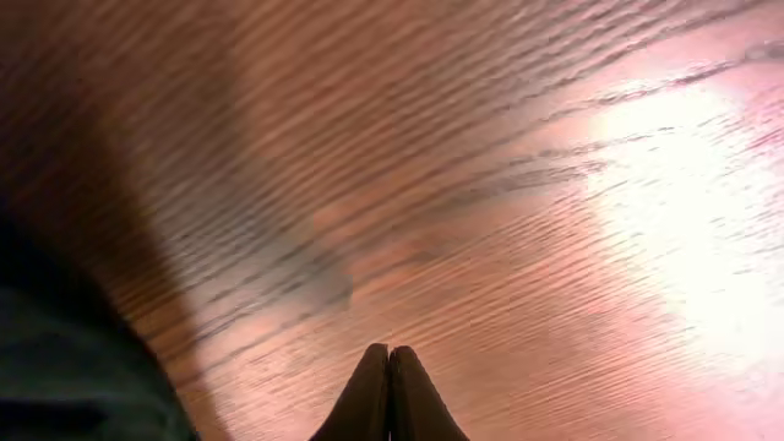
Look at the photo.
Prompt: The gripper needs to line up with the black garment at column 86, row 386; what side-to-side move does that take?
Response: 8.7 cm to the left

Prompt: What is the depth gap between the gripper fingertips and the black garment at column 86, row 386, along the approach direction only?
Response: 1.1 cm

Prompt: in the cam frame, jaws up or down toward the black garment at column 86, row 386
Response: down

